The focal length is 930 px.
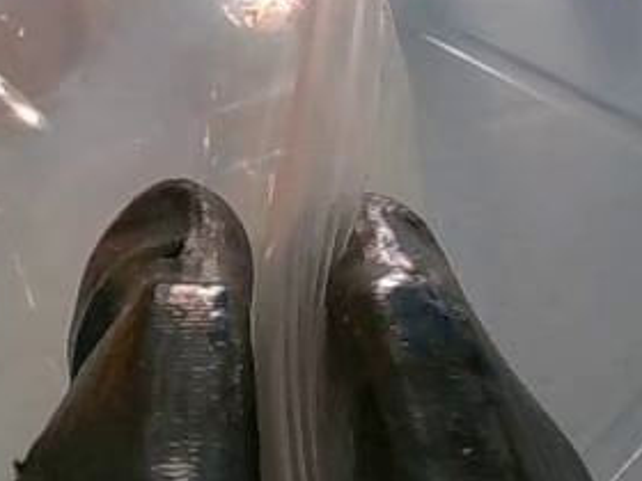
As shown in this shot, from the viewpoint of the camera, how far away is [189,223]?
0.077 meters

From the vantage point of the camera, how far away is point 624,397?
0.129 m

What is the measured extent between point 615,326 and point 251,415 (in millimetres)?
84

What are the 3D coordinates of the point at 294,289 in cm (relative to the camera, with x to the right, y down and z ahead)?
(-0.3, 0.4, 8.4)

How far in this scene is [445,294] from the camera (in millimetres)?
76

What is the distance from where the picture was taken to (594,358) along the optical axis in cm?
13.5

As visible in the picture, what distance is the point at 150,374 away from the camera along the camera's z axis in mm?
63

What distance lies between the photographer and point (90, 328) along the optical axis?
0.073m

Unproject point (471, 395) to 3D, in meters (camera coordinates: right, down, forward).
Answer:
(0.010, 0.010, 0.066)

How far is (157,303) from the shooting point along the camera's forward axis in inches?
2.70

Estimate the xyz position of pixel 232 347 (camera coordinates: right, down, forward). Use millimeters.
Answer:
(-7, 8, 68)

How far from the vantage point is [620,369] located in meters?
0.132

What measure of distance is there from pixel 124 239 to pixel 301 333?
0.68 inches

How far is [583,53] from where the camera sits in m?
0.178
